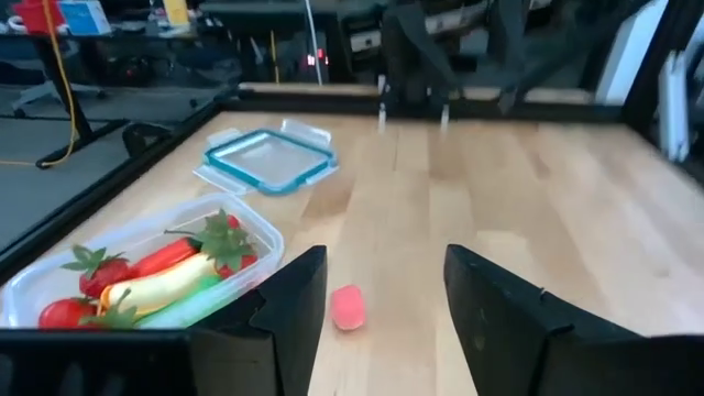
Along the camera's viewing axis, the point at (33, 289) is two hundred fifty-one millimetres out.
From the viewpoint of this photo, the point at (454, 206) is four hundred seven millimetres away.
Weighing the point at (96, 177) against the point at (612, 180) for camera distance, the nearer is the point at (612, 180).
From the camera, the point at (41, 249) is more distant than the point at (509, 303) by two hundred seventy-seven millimetres.
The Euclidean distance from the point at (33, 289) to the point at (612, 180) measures five hundred ninety-eight millimetres.
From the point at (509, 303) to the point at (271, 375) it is forty-six millimetres.
